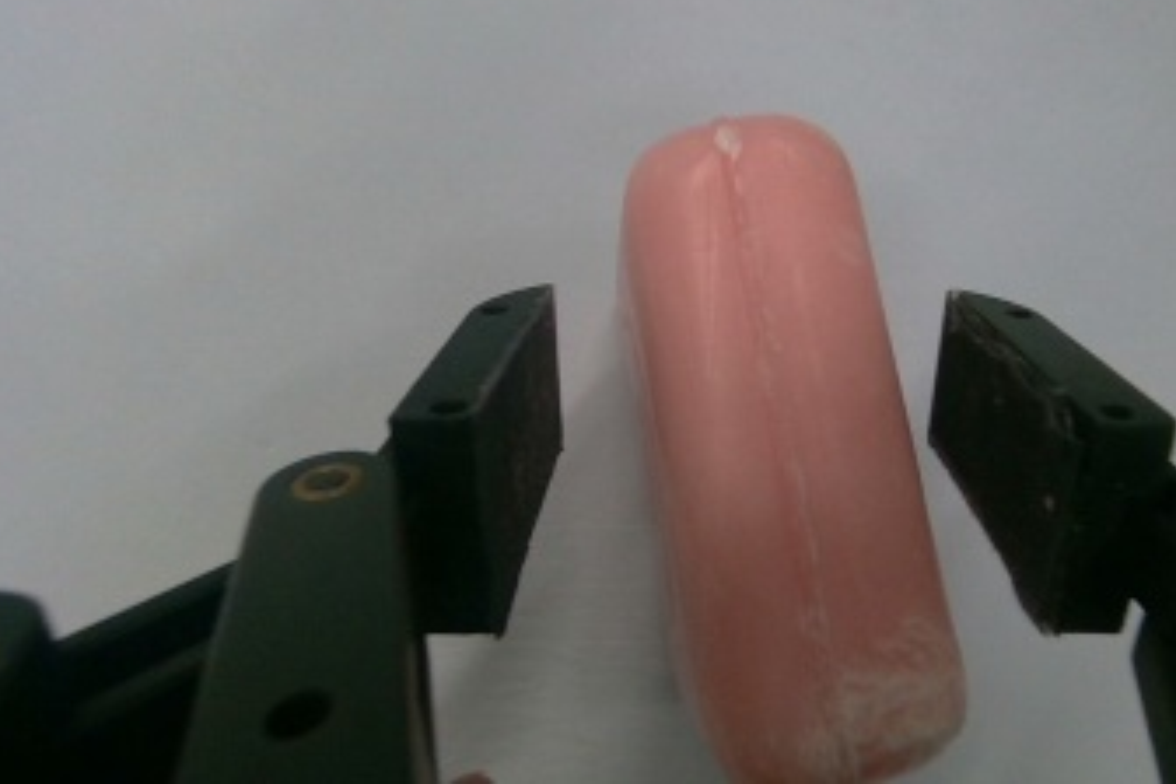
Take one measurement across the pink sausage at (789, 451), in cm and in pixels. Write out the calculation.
Real size ≈ 3.0 cm
Opposite edges: (657, 481), (903, 426)
Apparent size = sqrt((903 - 657)^2 + (481 - 426)^2) = 252 px
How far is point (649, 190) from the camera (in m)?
0.09
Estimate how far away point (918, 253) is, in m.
0.15
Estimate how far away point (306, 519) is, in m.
0.07
